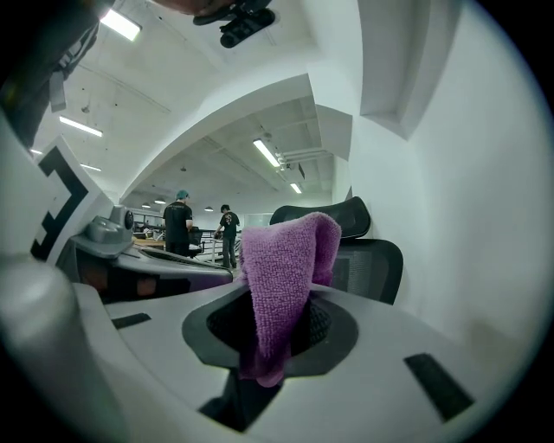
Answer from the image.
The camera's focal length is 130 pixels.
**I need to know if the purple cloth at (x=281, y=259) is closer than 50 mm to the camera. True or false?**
false

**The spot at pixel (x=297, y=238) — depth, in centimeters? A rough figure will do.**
Somewhere near 7 cm.

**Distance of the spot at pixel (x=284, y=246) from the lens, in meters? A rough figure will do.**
Its depth is about 0.07 m.

